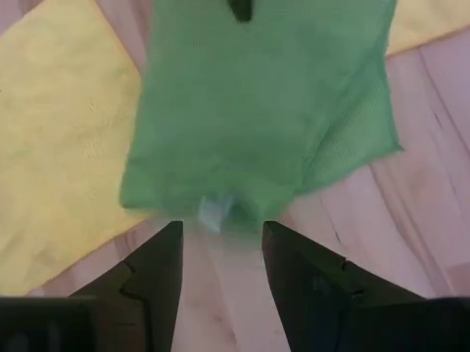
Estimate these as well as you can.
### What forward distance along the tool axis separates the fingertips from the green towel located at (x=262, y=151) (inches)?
Approximately 6.6 inches.

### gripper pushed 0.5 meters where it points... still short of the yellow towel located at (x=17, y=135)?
No.

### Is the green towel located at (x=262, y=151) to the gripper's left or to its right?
Right.

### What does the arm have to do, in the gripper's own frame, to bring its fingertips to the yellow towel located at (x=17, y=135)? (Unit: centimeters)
Left by 20.8 centimeters; down by 2.3 centimeters; forward by 25.3 centimeters.

